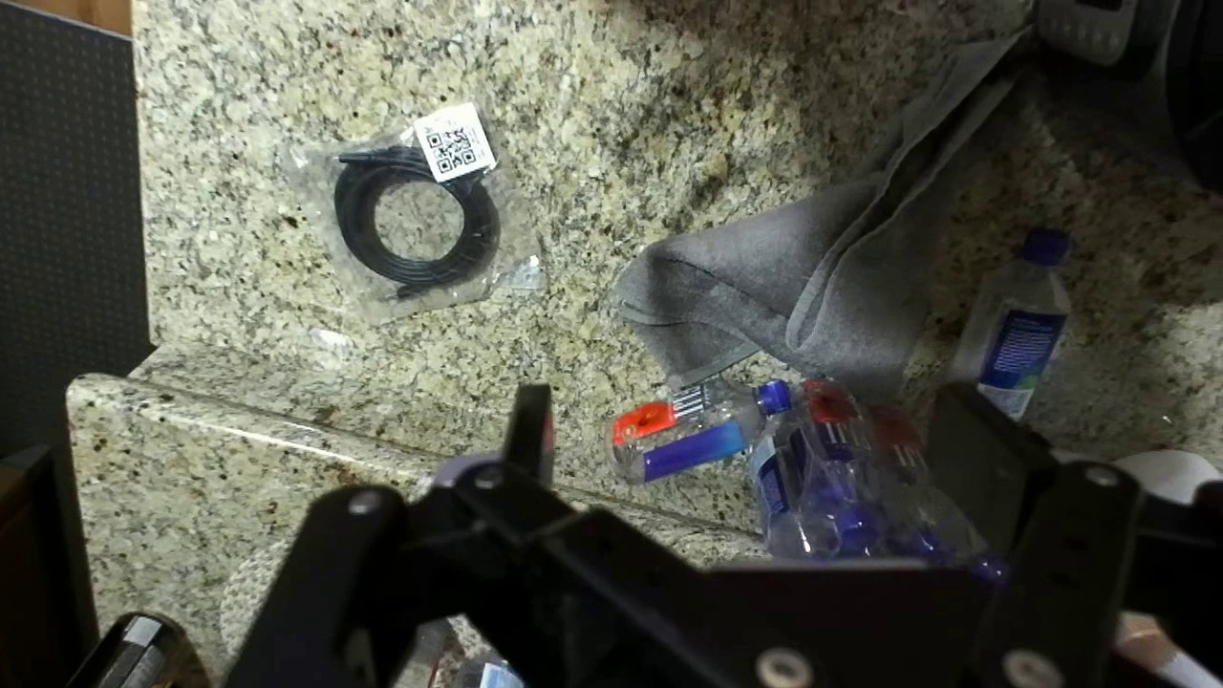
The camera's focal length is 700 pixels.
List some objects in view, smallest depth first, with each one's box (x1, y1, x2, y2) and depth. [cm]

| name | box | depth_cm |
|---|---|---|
| gray cloth | [616, 32, 1025, 398] | 53.5 |
| clear plastic water bottle | [792, 379, 889, 558] | 55.5 |
| clear plastic water bottle | [869, 406, 981, 566] | 57.0 |
| coiled black cable | [334, 146, 500, 298] | 57.3 |
| clear plastic water bottle | [949, 229, 1070, 420] | 57.7 |
| clear plastic bag | [282, 103, 544, 323] | 61.3 |
| clear plastic water bottle | [748, 412, 811, 558] | 65.8 |
| clear plastic water bottle | [610, 378, 791, 484] | 70.0 |

